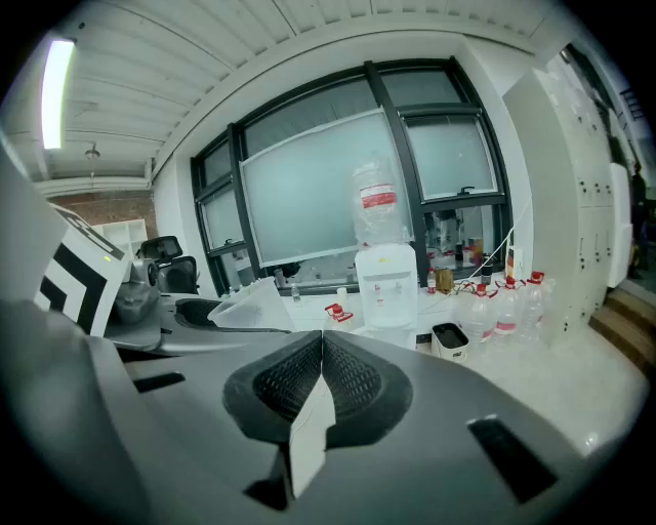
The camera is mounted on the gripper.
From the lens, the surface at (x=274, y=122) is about 1361 mm away.
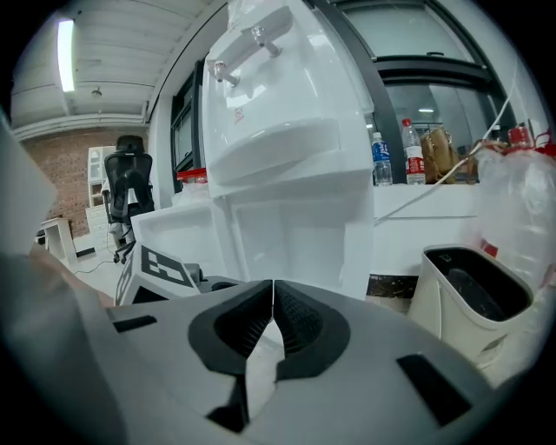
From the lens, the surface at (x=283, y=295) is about 87 mm away.
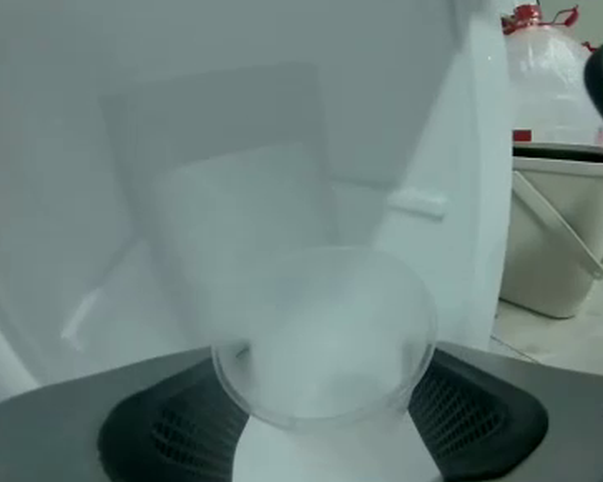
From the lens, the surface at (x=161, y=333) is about 217 mm away.
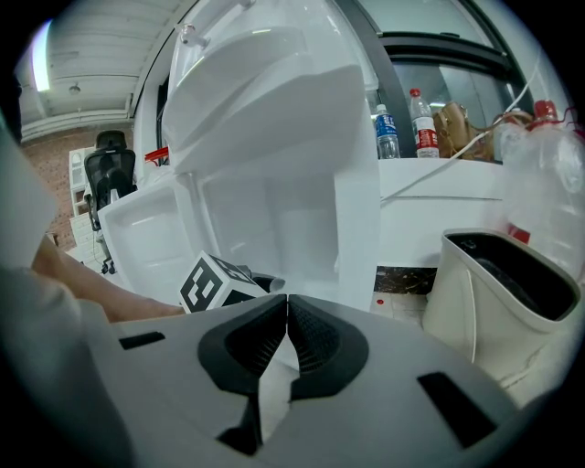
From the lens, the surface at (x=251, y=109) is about 84 mm away.
